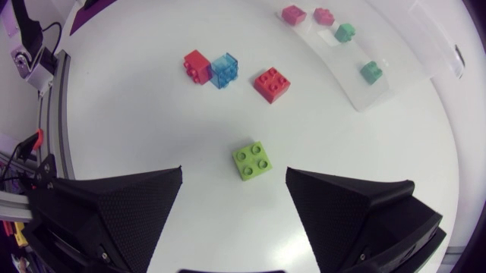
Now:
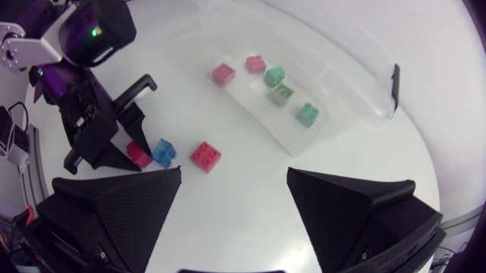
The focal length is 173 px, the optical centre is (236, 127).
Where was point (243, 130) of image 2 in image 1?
[311, 70]
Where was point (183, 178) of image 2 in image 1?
[240, 104]
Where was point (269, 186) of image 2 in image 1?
[333, 135]
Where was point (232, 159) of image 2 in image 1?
[299, 95]
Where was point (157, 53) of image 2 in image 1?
out of view
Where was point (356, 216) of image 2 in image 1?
on the gripper
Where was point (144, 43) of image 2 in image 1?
out of view
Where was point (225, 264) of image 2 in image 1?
[268, 219]
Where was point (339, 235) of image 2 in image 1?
on the gripper
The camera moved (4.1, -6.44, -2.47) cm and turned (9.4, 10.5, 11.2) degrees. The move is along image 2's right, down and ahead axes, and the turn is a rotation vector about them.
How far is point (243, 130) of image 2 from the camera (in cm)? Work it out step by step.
Same point in image 1: (311, 70)
Lens distortion: too large to triangulate
Depth by eye ≈ 28.2 cm
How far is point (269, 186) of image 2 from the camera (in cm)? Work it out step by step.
Same point in image 1: (333, 135)
Lens distortion: too large to triangulate
Depth by eye ≈ 24.1 cm
